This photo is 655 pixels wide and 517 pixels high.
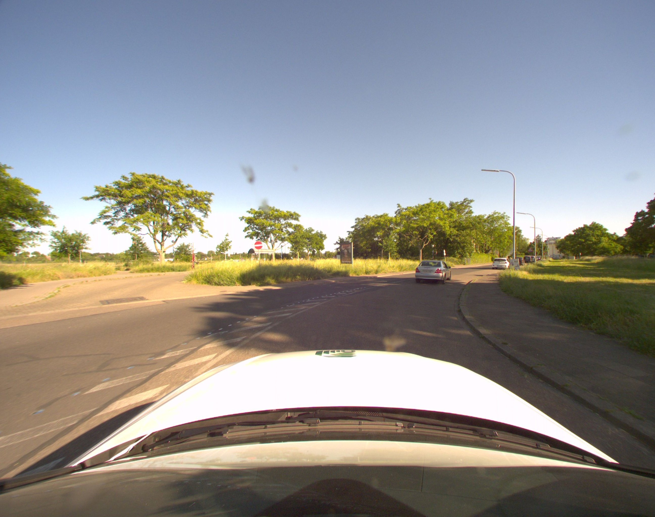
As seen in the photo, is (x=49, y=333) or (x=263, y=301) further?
(x=263, y=301)

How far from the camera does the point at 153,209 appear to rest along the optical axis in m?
32.1

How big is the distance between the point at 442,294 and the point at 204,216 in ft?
107

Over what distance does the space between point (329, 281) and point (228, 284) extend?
253 inches

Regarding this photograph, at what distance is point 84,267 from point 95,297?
17716 mm

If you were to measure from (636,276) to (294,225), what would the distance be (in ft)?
139

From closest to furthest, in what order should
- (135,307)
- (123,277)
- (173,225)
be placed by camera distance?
(135,307) < (123,277) < (173,225)

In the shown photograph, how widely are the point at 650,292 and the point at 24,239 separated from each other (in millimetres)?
24166

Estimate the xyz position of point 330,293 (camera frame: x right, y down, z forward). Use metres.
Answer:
(-0.07, 1.59, 10.90)

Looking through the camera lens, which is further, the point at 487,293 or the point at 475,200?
the point at 475,200

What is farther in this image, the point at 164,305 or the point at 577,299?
the point at 164,305

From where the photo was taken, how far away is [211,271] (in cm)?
1840

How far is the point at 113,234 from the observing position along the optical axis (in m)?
26.7

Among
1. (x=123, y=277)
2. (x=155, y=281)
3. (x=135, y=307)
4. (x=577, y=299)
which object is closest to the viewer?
(x=577, y=299)

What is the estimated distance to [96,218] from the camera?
26.4 m

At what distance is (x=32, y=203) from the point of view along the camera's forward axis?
1065cm

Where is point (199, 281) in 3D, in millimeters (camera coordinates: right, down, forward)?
(-9336, 1685, 17179)

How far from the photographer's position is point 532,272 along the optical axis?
737 inches

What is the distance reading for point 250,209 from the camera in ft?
153

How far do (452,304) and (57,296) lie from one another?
16.5 meters

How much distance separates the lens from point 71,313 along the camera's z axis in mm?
7171

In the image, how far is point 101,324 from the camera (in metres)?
5.83

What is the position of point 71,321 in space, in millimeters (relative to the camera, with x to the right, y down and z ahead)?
(-6464, 1595, 6091)
